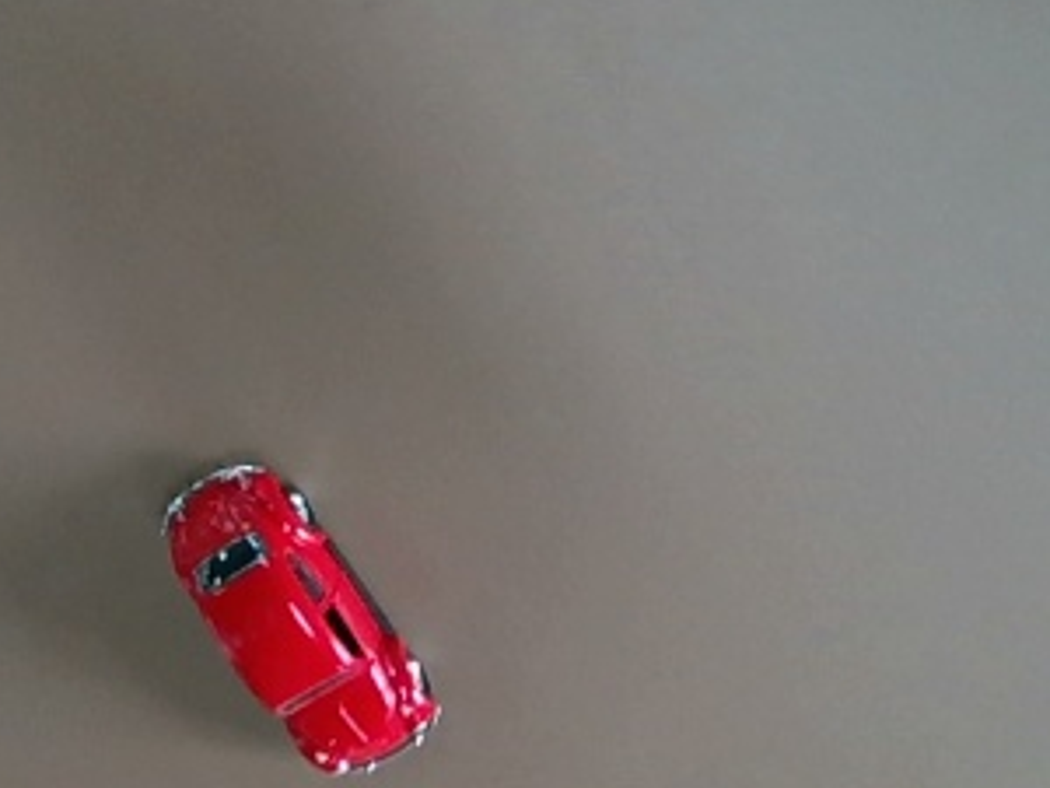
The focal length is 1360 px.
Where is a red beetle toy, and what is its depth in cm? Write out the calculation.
Location: (302, 625)
Edge pixels: (200, 482), (391, 759)
Size in pixels = √((391 − 200)² + (759 − 482)²) = 336 px
Physical size ≈ 10.9 cm
Distance from the camera = focal length × physical size ÷ size in pixels = 1360 × 10.9 ÷ 336 = 44.1 cm
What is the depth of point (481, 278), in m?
0.420
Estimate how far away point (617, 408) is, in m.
0.425
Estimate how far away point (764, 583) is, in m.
0.434
